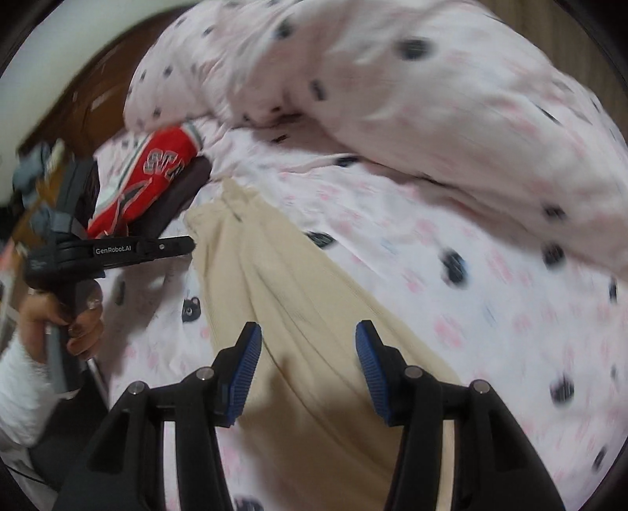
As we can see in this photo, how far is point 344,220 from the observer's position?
0.776 feet

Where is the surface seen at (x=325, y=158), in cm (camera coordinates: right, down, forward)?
(2.4, -14.0, 29.8)

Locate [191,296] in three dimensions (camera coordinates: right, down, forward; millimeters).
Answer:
(-110, 31, 209)

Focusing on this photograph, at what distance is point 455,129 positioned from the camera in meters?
0.143

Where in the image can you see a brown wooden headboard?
[90,94]

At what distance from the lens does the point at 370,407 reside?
0.133 metres

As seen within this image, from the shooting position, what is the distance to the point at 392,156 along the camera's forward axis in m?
0.228

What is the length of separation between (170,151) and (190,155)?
0.039m

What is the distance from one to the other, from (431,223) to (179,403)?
0.237 metres

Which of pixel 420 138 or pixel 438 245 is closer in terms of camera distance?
pixel 420 138

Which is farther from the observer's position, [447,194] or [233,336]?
[447,194]

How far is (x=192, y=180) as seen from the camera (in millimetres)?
320

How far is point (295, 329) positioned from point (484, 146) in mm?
209

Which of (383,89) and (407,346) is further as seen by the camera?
(383,89)

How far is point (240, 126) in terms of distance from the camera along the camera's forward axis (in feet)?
1.386

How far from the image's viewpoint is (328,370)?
0.505 feet

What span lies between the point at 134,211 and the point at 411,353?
13.06 inches

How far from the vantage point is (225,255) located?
9.11 inches
